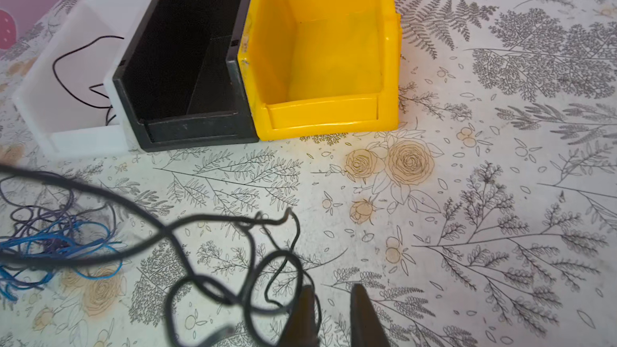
Which half of the photo would you search to find the black plastic bin at pixel 176,78, left or right?

Left.

To spot the black plastic bin at pixel 176,78 near the beginning of an edge-to-edge sweep of the photo, should the sweep begin at the left or right edge?

Left.

